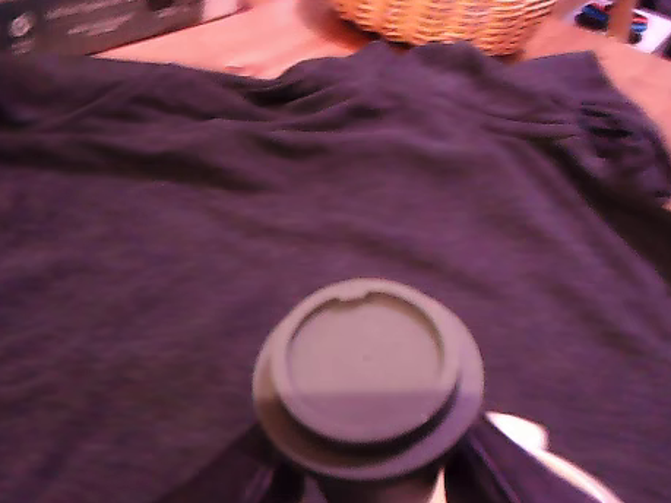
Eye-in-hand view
Question: Estimate depth: the coffee capsule at 366,380. Answer in cm.
Answer: 8.9

Question: Tell me the distance from the viewpoint to the spot at pixel 103,89. Answer in cm.
Answer: 41.0

Question: what depth is the spot at pixel 297,418 at
Answer in cm.
Answer: 8.5

Question: Does the spot at pixel 243,468 appear deeper in the image than the spot at pixel 620,123? Write 1 for yes and 0 for no.
Answer: 0

Question: Tell me how far into the scene the spot at pixel 565,282 sits, measured from the camera. Answer in cm.
Answer: 37.0

Question: Which is the closer of the two, the spot at pixel 70,408 or the spot at pixel 103,84?
Answer: spot at pixel 70,408

